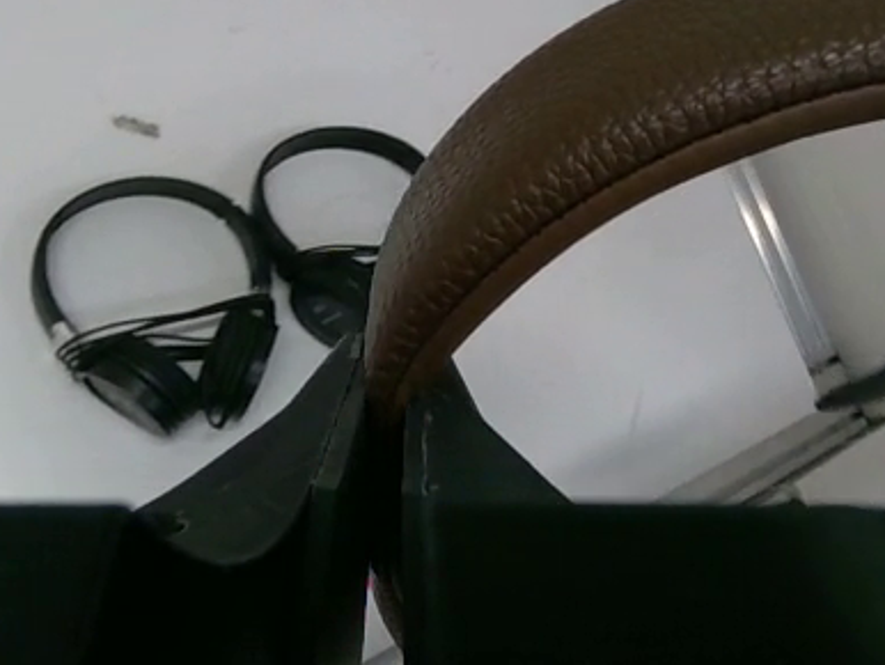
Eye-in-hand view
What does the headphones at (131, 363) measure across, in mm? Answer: About 138 mm.
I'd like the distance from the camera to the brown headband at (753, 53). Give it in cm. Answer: About 8.9 cm.
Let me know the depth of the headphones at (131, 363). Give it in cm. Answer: About 50.5 cm.
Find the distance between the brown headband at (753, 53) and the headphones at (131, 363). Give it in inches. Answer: About 18.4 in.
